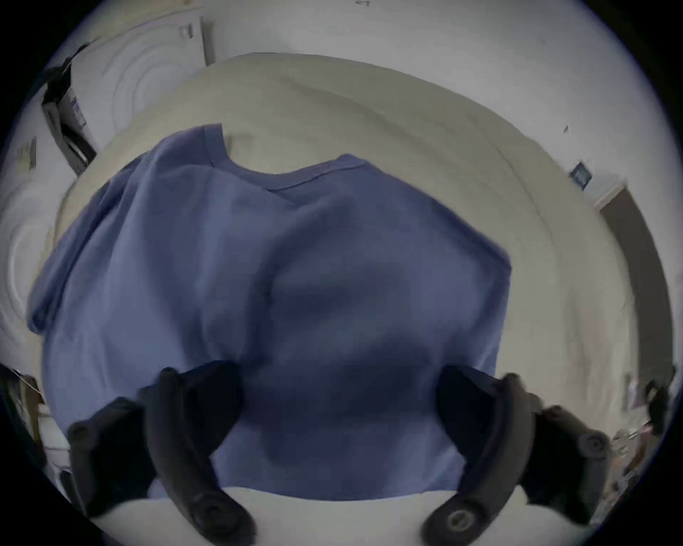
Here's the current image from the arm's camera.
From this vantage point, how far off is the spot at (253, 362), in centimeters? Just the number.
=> 9.0
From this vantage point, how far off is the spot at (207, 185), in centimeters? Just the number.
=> 11.4
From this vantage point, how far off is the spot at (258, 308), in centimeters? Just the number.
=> 9.7
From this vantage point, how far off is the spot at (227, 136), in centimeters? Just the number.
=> 14.8
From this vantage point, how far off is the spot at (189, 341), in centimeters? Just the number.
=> 8.7
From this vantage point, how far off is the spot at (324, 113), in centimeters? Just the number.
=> 17.8
